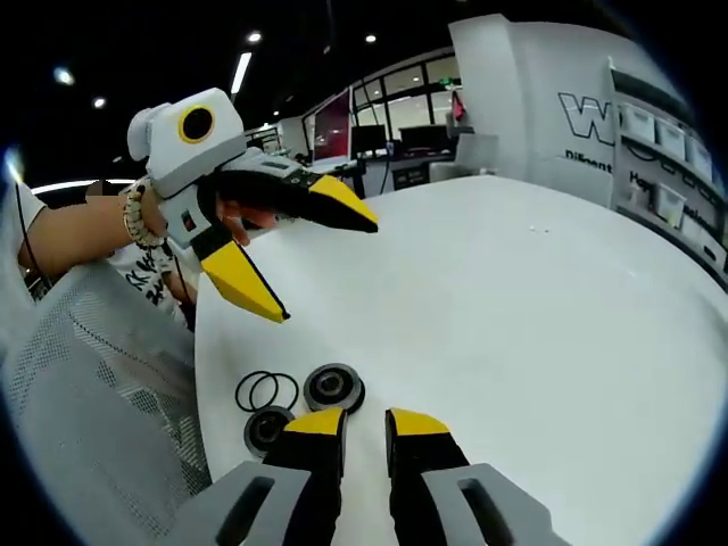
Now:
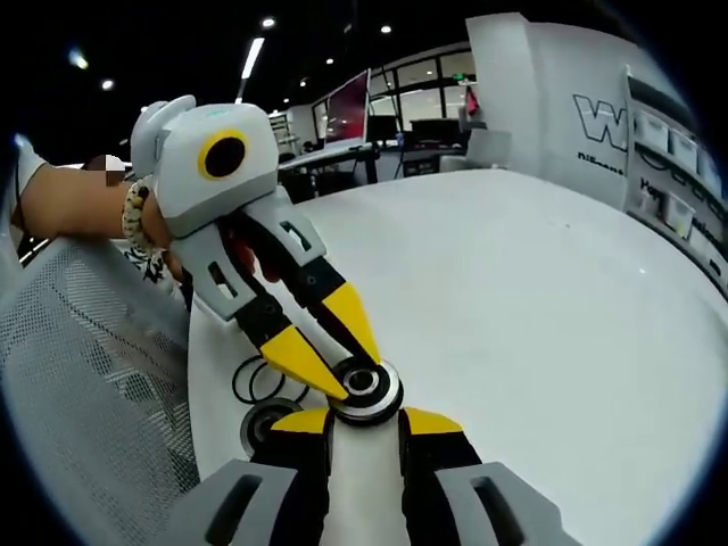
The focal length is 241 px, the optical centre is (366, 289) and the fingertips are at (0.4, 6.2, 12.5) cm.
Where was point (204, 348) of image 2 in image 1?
[209, 364]
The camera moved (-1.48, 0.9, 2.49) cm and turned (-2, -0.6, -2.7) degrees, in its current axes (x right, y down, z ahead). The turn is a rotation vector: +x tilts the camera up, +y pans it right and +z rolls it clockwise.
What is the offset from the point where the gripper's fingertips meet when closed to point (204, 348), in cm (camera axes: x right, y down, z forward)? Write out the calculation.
In image 1: (209, 364)
Lens distortion: too large to triangulate
Estimated depth ≈ 18.0 cm
Right of the camera ≈ -14.9 cm
Down from the camera ≈ 5.4 cm
Offset = (right, down, depth) - fingertips = (-14.9, 5.4, 18.0) - (0.4, 6.2, 12.5) = (-15.3, -0.8, 5.5) cm
Between the fingers? no
